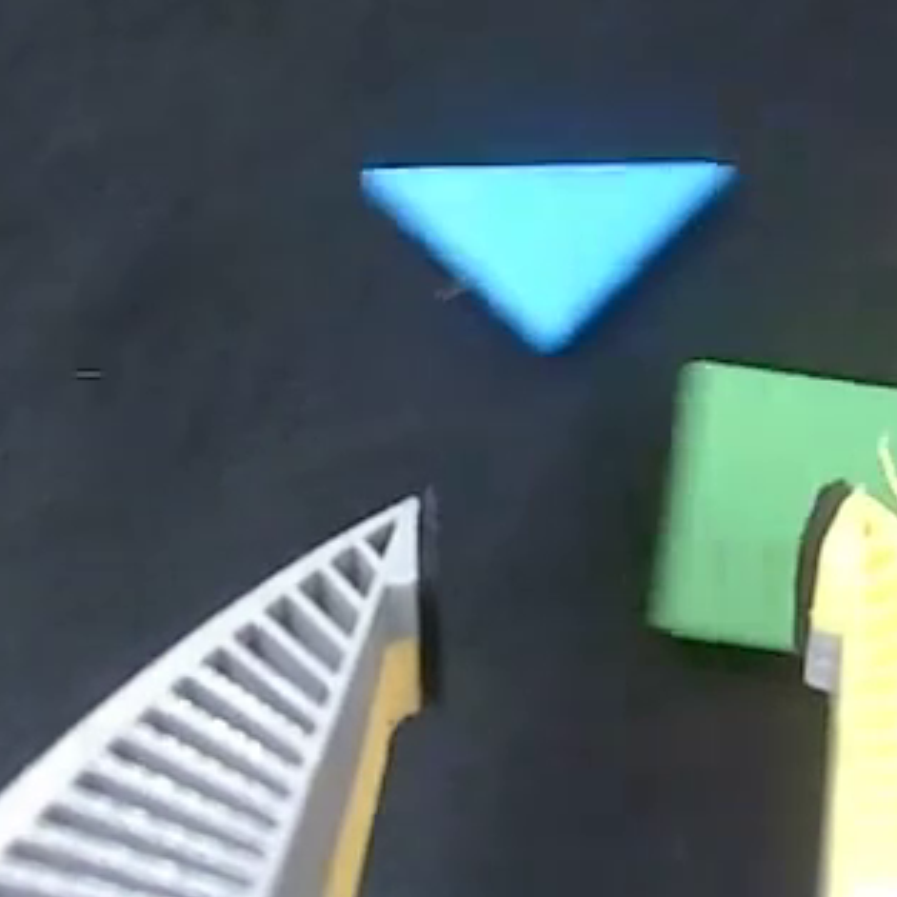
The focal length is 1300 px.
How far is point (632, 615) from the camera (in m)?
0.18
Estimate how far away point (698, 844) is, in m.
0.17
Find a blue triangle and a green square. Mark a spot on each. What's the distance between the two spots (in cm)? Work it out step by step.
Blue triangle: at (544, 241), depth ≈ 17.7 cm
Green square: at (758, 435), depth ≈ 16.9 cm
Difference across the image ≈ 3.8 cm
Depth difference = 17.7 − 16.9 = 0.8 cm
Straight-line distance = √(difference across the image² + depth difference²) = √(3.8² + 0.8²) = 3.9 cm
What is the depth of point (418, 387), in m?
0.18
